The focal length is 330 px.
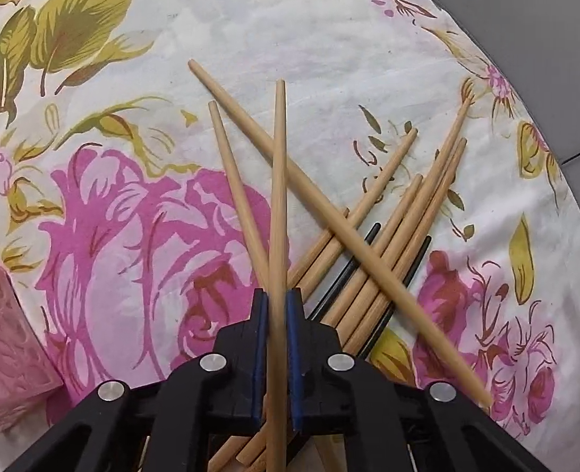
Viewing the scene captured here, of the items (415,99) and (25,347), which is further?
(415,99)

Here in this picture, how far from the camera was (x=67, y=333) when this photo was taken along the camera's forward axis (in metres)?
0.120

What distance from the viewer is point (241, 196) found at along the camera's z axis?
142mm

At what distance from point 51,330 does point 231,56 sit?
17.0 centimetres

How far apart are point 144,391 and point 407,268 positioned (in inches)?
4.79

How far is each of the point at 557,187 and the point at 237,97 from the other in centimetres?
22.5

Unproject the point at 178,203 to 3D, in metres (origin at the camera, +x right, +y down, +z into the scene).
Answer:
(-0.050, -0.014, 0.141)

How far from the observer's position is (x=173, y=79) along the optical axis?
0.501 feet

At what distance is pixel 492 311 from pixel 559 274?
0.071 m

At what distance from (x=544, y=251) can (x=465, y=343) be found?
0.284ft

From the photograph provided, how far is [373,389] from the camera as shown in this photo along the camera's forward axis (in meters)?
0.068

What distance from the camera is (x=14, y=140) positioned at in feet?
0.428

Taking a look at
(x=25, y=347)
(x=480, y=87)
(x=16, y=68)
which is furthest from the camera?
(x=480, y=87)

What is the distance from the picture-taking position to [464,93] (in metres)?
0.181

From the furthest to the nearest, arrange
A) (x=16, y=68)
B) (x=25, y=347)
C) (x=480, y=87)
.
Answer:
(x=480, y=87)
(x=16, y=68)
(x=25, y=347)

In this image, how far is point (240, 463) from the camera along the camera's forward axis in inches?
4.69

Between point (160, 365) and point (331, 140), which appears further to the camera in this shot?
point (331, 140)

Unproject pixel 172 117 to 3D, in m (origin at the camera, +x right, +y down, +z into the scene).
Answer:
(-0.058, -0.059, 0.149)

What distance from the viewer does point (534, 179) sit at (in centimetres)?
17.4

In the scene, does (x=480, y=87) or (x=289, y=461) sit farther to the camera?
(x=480, y=87)

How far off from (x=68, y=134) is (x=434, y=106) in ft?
0.684

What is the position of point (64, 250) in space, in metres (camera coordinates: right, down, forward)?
(-0.106, 0.008, 0.127)

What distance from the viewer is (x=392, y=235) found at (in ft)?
0.492
